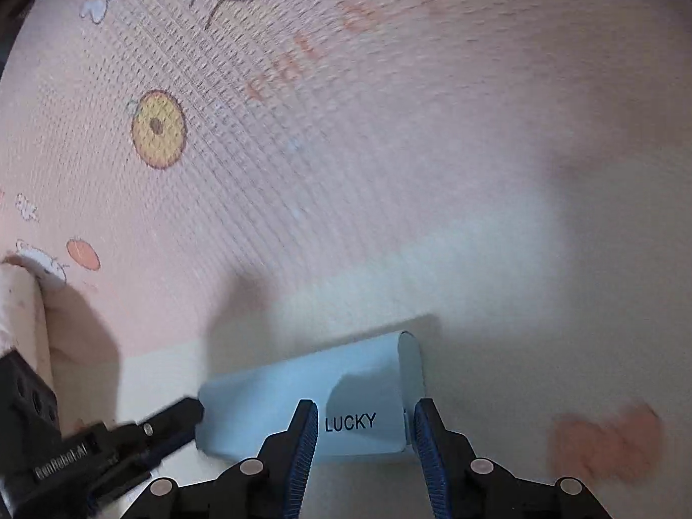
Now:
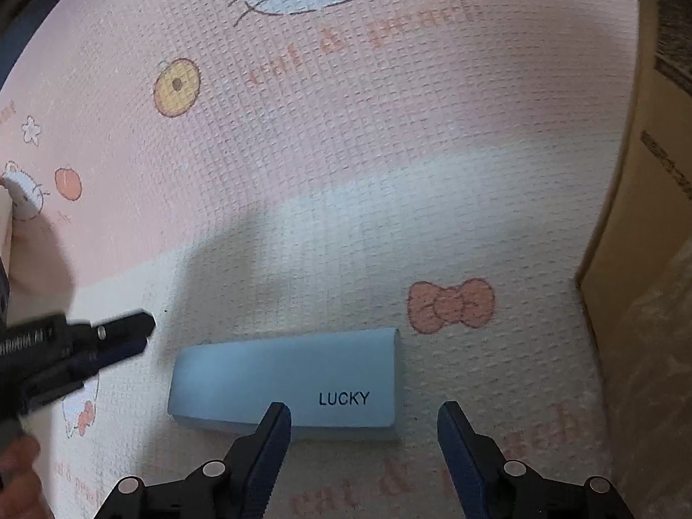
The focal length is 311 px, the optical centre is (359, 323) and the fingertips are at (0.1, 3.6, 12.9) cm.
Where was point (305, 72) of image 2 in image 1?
[332, 69]
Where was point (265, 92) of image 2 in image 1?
[278, 109]
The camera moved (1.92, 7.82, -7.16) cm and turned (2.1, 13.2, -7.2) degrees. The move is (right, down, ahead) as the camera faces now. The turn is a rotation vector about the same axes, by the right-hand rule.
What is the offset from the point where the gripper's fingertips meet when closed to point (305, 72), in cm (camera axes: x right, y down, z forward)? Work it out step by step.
In image 1: (332, 69)
Lens distortion: too large to triangulate
Depth ≈ 19.8 cm
Right of the camera ≈ -4.6 cm
Down from the camera ≈ -21.4 cm
Offset = (right, down, depth) - fingertips = (-4.6, -21.4, 19.8) - (0.1, 3.6, 12.9) = (-4.7, -25.0, 6.9) cm
Is that point where the fingertips would close? no
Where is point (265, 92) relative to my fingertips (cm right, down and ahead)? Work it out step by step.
In image 1: (278, 109)
Lens distortion: too large to triangulate
Depth ≈ 21.0 cm
Right of the camera ≈ -8.4 cm
Down from the camera ≈ -20.6 cm
Offset = (right, down, depth) - fingertips = (-8.4, -20.6, 21.0) - (0.1, 3.6, 12.9) = (-8.5, -24.2, 8.1) cm
Is that point where the fingertips would close? no
